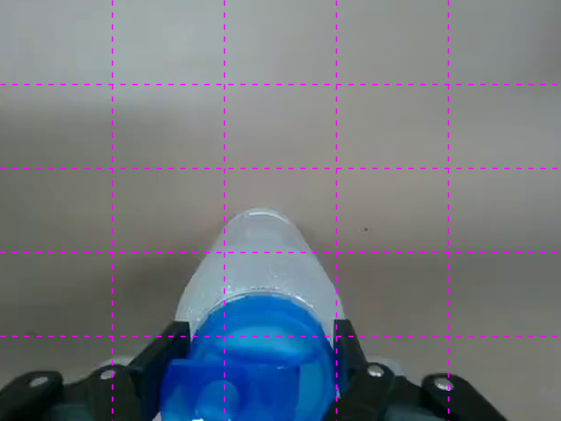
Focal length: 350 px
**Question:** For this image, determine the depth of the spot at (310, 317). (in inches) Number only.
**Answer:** 5.9

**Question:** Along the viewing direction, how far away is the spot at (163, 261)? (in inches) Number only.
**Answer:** 14.8

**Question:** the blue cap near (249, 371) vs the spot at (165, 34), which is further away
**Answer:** spot at (165, 34)

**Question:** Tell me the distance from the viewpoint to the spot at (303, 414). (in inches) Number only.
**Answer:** 5.1

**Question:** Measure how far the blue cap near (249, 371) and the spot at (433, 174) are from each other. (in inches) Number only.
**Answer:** 11.9

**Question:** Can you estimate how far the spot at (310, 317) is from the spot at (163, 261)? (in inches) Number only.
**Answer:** 10.5

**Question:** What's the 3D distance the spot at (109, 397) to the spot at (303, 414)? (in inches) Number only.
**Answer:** 2.8

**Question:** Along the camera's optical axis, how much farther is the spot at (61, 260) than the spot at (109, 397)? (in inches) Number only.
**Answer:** 11.4

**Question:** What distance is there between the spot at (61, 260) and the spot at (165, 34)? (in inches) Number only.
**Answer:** 10.3

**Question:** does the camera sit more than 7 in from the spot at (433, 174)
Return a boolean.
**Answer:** True

